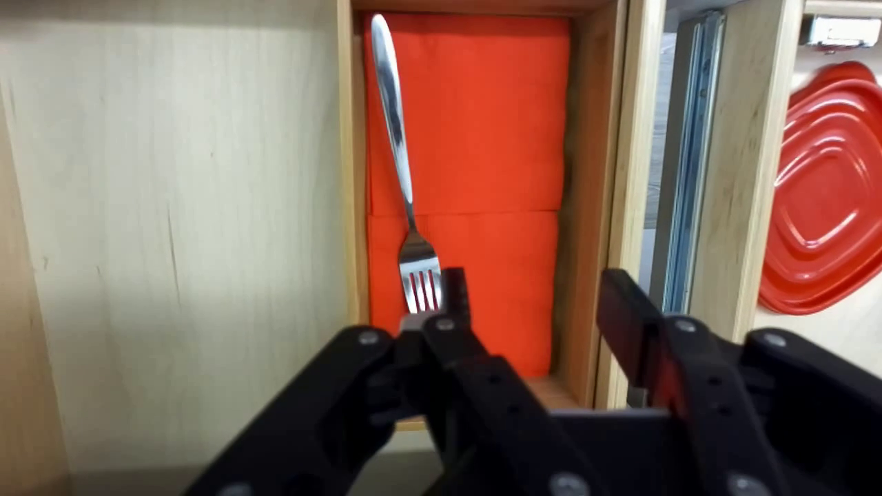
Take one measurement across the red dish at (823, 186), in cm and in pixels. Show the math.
True size ~ 18.4 cm
Edge pixels: (815, 312), (853, 62)
Size in pixels = sqrt((853 - 815)**2 + (312 - 62)**2) = 253 px
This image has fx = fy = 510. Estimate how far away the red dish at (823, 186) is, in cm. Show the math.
Distance from the camera = focal length * true size / size in pixels = 510 * 18.4 / 253 = 37.1 cm
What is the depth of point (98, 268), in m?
0.33
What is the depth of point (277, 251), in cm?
34.1
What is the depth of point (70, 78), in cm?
29.9
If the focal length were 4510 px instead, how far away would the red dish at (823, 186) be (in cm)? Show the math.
Distance from the camera = focal length * true size / size in pixels = 4510 * 18.4 / 253 = 328.0 cm
